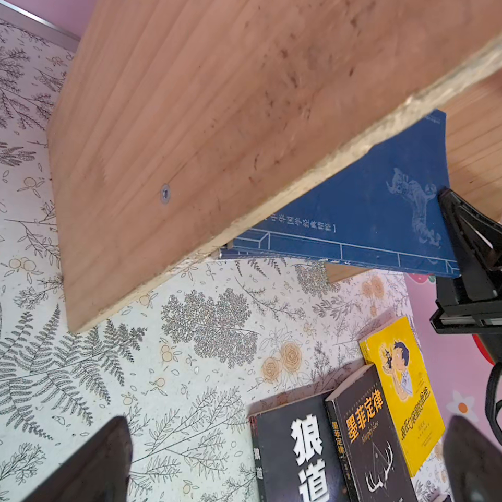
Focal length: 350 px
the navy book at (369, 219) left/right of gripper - Right.
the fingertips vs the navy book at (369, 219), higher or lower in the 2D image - Lower.
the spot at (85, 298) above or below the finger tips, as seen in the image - Above.
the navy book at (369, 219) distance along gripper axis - 0.132m.
